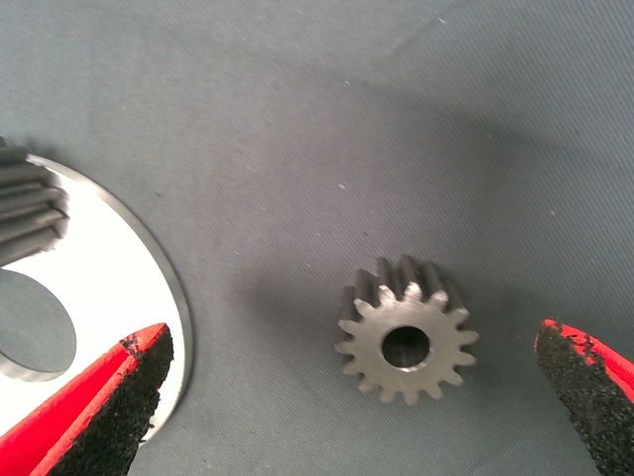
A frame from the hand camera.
Operator: Is the distance from the camera to the spot at pixel x=267, y=193 greater than the distance to the spot at pixel x=207, y=374? True or false?
Robot: False
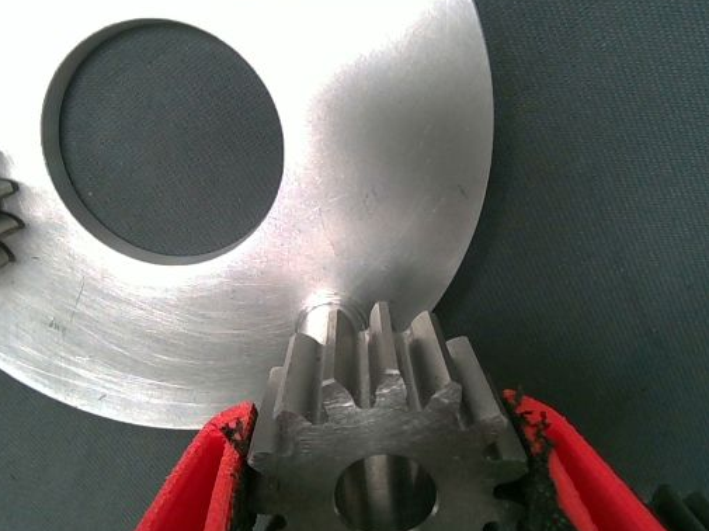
Operator: Is the distance from the camera to the smaller gear seen at x=382, y=474 greater than the distance to the spot at pixel x=305, y=329? True or false?
Robot: False
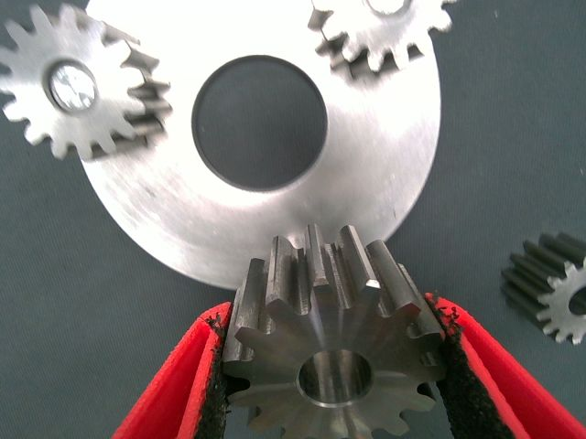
Operator: Is the distance from the camera to the spot at pixel x=467, y=384 greater than the distance to the smaller dark gear seen at x=552, y=286? True or false?
Robot: False
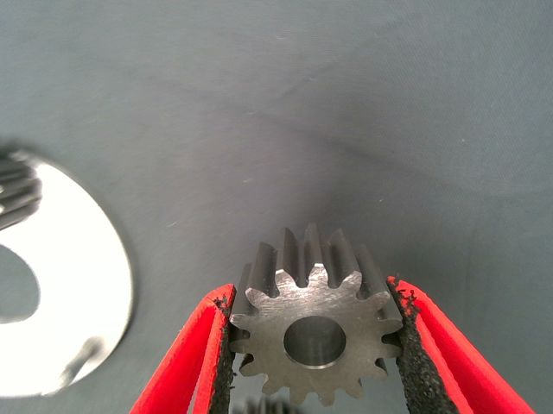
Operator: Is the distance from the camera to the spot at pixel x=251, y=93 greater than the distance to the spot at pixel x=335, y=365? True or false?
Robot: True
